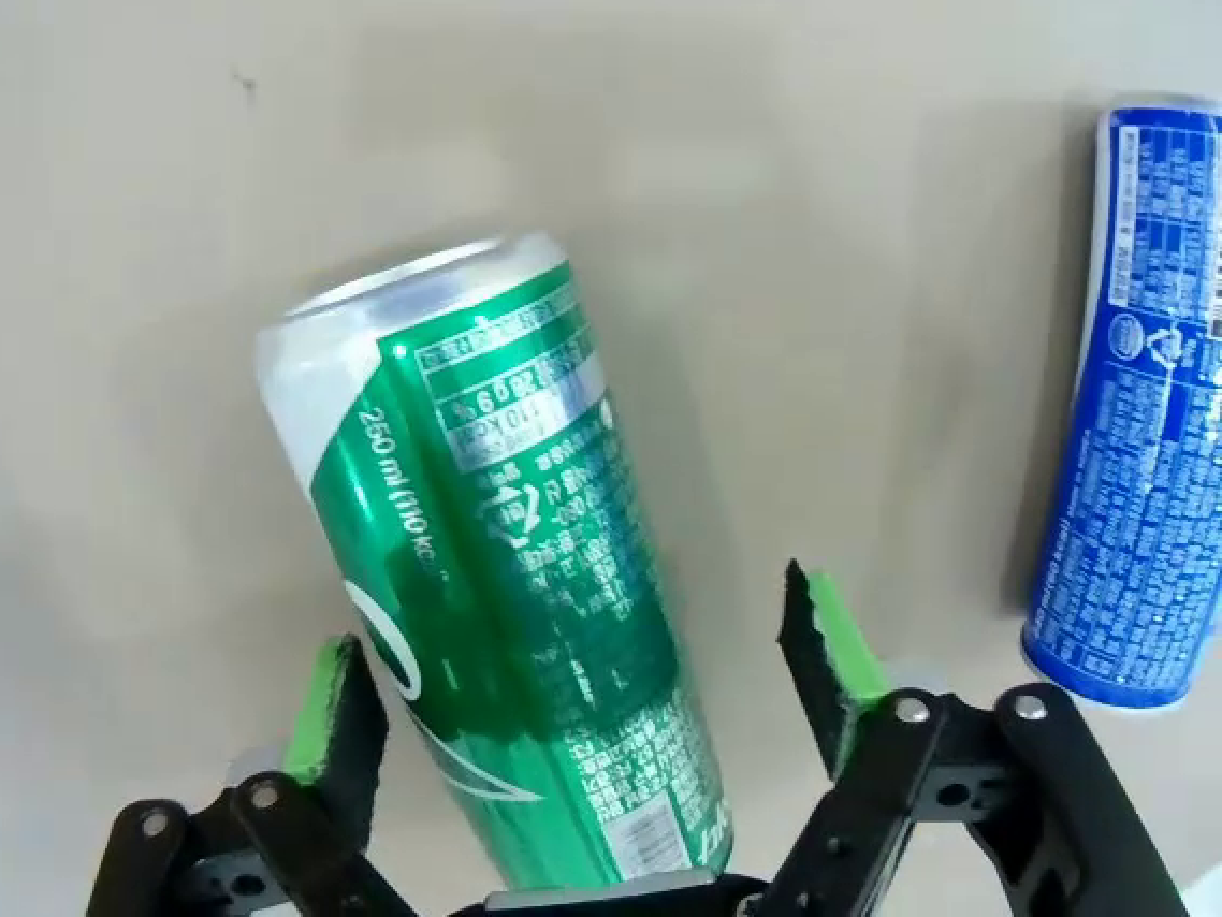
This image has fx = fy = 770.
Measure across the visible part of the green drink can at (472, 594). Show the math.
Real size ≈ 4.7 cm
Edge pixels: (367, 628), (650, 539)
Size in the image = sqrt((650 - 367)^2 + (628 - 539)^2) = 297 px
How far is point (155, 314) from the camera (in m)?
0.143
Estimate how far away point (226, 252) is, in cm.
14.1
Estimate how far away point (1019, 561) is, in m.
0.175
